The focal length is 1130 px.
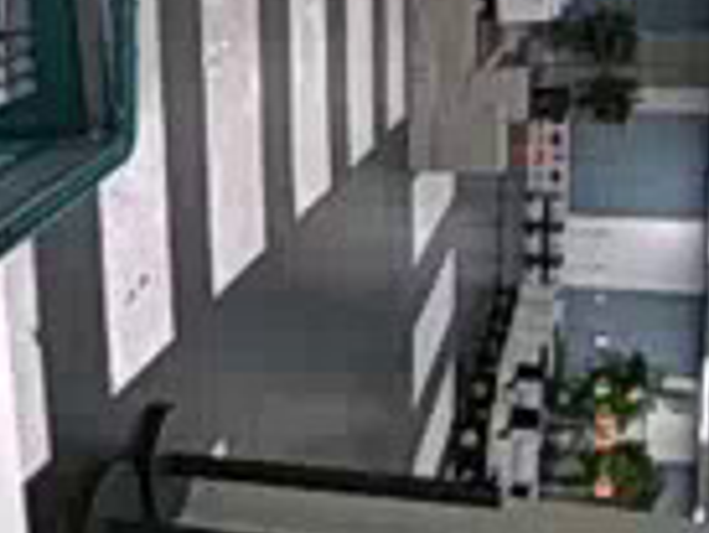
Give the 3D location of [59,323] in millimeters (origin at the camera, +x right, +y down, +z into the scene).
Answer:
(-640, 121, 2394)

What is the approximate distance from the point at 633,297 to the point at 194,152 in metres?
11.901

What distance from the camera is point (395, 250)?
253.90 inches

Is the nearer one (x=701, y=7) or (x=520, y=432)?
(x=520, y=432)

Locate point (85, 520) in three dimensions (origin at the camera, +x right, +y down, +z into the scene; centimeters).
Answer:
(-61.3, 57.0, 254.9)

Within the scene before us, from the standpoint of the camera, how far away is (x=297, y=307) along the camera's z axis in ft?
14.336

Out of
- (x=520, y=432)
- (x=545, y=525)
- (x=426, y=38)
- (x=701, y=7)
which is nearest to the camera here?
(x=545, y=525)

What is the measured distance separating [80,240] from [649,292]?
41.257 feet

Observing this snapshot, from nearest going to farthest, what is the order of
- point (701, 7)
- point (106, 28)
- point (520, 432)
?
point (106, 28)
point (520, 432)
point (701, 7)

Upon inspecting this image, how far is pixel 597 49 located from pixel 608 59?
180 mm

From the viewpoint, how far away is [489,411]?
966.2 cm

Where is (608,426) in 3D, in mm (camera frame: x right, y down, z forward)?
(2267, 1432, 10675)

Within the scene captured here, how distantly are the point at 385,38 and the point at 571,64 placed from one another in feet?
28.786

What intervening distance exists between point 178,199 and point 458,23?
4574 mm

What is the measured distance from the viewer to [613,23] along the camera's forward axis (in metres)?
13.828

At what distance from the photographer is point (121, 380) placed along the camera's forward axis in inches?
108.47

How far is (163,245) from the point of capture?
2.951m

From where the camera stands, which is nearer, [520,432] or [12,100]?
[12,100]

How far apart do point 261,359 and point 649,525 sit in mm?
1408

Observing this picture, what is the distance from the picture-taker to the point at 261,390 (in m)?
3.958

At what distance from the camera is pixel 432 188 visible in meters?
7.688

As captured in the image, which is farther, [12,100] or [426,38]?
[426,38]

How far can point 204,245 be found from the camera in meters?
3.289
